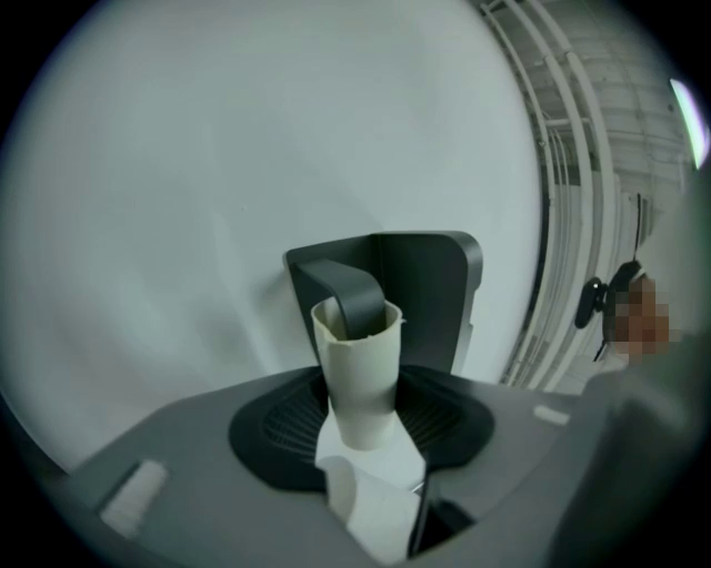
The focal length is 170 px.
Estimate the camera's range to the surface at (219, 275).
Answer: 102 mm.
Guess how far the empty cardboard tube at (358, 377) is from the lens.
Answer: 65 mm.
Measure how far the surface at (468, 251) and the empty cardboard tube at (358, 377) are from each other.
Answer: 83 mm.
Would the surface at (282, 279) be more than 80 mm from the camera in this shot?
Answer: Yes.
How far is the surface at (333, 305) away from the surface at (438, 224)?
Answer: 168 mm.
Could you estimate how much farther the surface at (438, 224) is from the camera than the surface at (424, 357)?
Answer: 54 mm.
